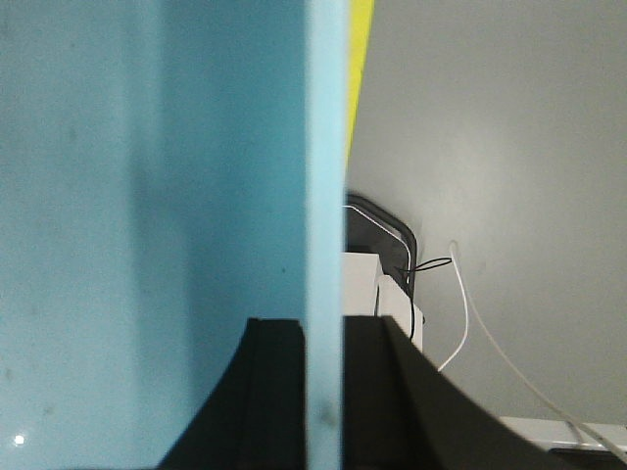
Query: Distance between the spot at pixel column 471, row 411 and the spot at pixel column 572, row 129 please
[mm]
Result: Approximately 1099 mm.
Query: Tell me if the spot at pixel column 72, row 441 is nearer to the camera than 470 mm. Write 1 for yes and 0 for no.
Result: 1
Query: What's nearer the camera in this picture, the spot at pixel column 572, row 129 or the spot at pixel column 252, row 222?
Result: The spot at pixel column 252, row 222.
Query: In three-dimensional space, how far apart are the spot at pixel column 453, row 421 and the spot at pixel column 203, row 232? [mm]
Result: Approximately 153 mm.
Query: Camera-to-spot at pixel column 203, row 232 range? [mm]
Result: Approximately 210 mm.
